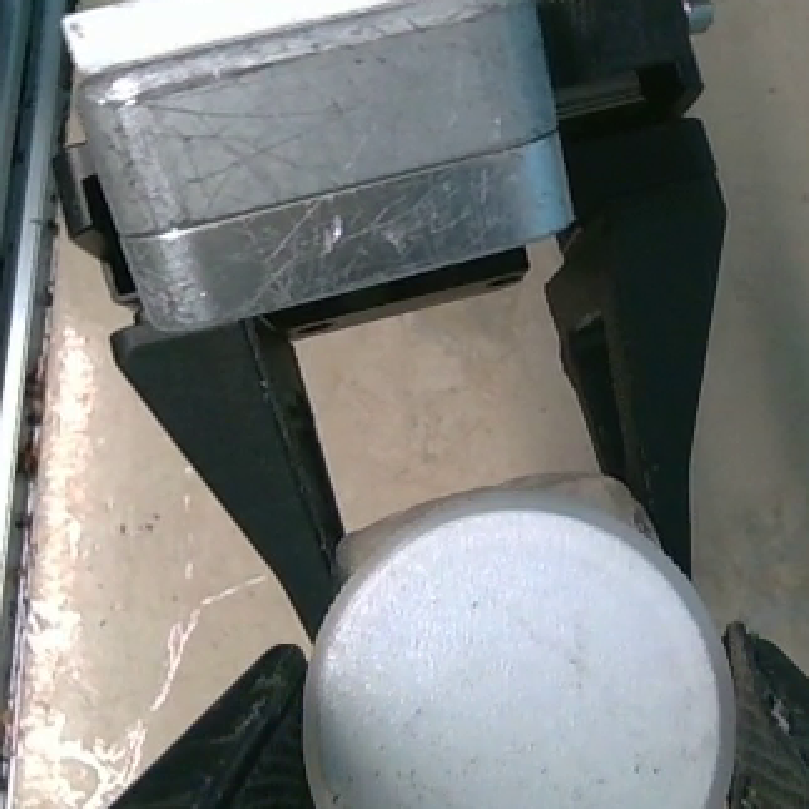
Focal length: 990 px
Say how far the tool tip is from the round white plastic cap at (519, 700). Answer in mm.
approx. 13 mm
